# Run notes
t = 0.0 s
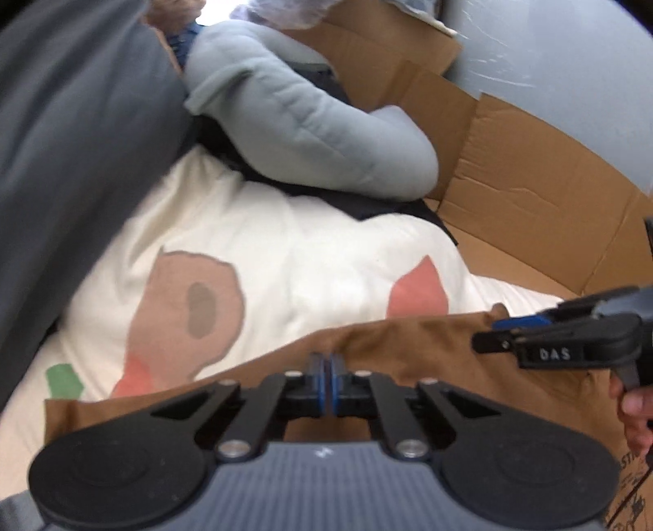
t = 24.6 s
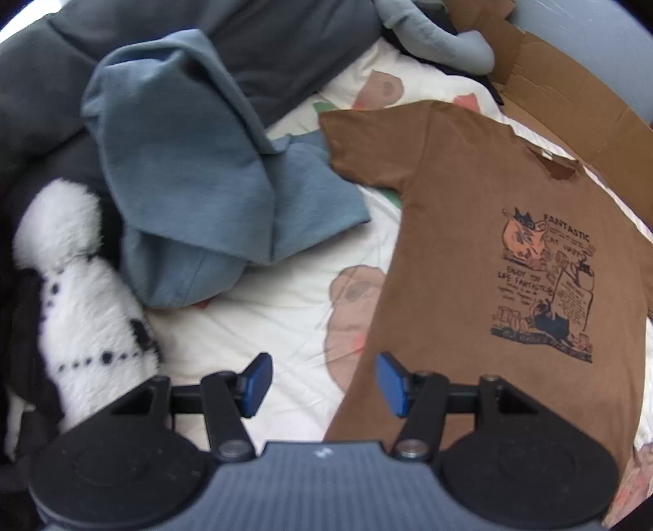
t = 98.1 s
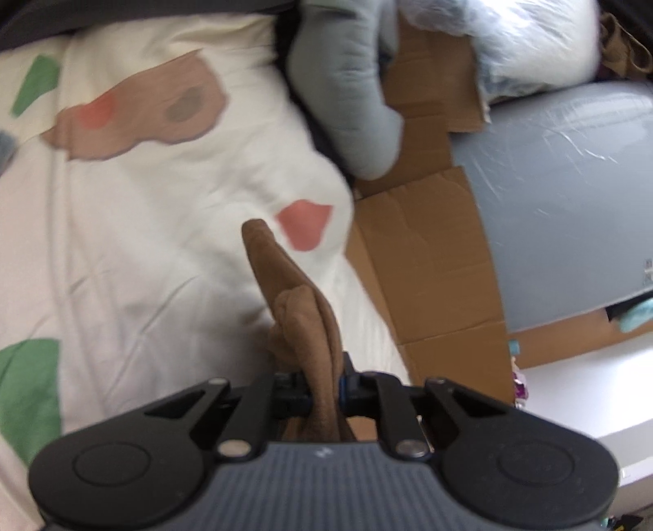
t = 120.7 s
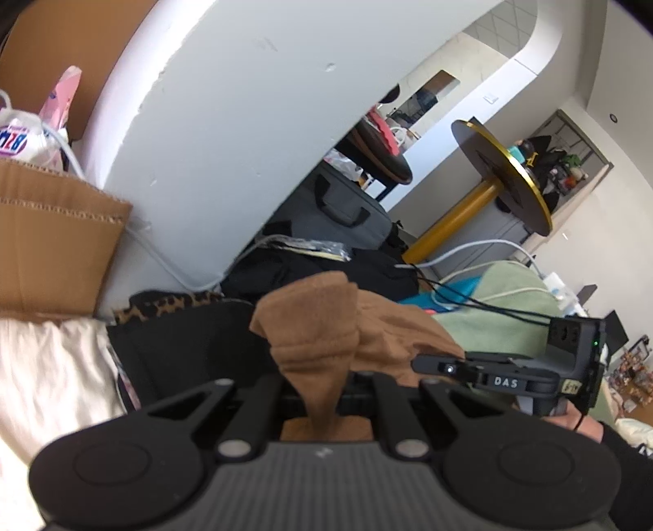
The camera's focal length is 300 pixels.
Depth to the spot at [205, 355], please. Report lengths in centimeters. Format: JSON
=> {"result_cm": 32.8}
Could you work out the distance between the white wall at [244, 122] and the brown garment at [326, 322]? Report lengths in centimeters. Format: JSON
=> {"result_cm": 23.2}
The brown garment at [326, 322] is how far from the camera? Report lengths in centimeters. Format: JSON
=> {"result_cm": 9.4}
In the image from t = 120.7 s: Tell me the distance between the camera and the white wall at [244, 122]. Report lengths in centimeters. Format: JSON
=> {"result_cm": 24.2}
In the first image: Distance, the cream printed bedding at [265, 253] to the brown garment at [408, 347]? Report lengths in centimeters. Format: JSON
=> {"result_cm": 11.1}
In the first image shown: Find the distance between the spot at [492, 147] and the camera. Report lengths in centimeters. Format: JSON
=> {"result_cm": 32.7}
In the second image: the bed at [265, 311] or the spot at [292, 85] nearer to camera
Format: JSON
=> {"result": "bed at [265, 311]"}
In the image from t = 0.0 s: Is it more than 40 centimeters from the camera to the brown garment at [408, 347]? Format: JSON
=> {"result": false}
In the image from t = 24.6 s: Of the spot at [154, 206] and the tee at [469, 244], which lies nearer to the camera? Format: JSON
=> {"result": "spot at [154, 206]"}
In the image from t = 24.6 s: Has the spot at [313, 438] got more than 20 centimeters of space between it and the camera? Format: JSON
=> {"result": true}
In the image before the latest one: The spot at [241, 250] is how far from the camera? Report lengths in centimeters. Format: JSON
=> {"result_cm": 22.6}
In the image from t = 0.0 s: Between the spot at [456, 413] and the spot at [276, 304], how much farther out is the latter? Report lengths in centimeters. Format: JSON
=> {"result_cm": 11.0}
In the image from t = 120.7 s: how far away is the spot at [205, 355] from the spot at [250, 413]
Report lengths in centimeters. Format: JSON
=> {"result_cm": 28.7}
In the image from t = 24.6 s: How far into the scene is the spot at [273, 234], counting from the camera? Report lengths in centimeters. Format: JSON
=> {"result_cm": 33.2}
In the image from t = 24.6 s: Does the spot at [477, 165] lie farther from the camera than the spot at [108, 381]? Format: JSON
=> {"result": true}
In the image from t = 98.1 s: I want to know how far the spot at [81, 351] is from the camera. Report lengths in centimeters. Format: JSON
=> {"result_cm": 12.3}
